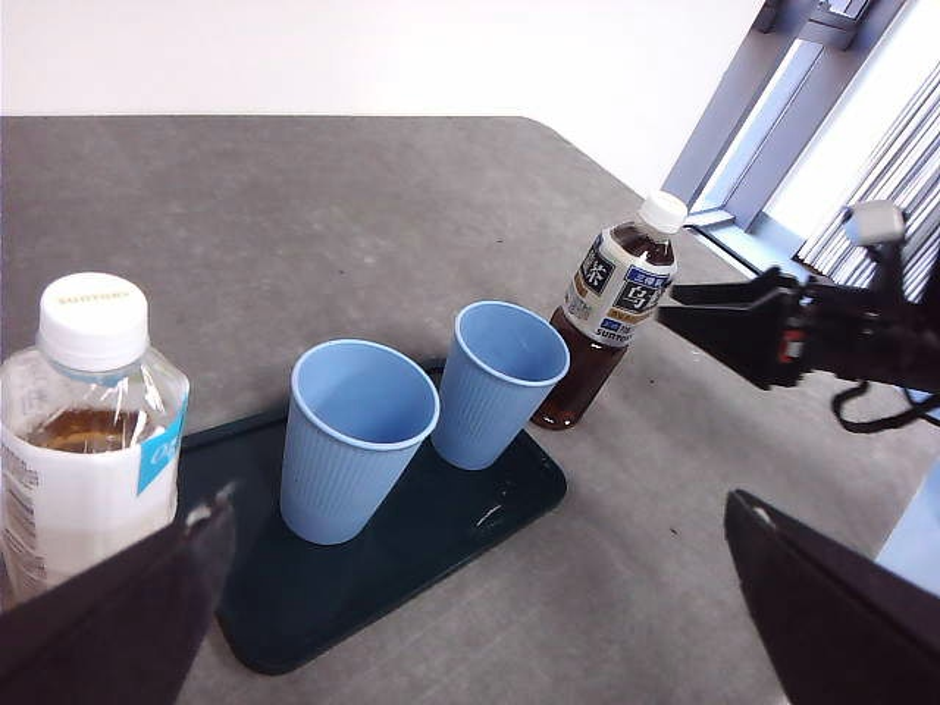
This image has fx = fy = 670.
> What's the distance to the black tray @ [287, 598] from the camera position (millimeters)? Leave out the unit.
380
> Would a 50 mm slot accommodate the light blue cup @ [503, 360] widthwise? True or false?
false
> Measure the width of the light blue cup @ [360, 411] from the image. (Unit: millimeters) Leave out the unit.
73
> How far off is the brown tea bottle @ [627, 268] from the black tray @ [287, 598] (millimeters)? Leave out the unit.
303
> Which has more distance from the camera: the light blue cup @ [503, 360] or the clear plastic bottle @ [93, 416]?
light blue cup
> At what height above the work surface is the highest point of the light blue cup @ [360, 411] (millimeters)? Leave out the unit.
112
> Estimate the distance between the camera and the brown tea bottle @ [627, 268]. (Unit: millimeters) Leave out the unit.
464
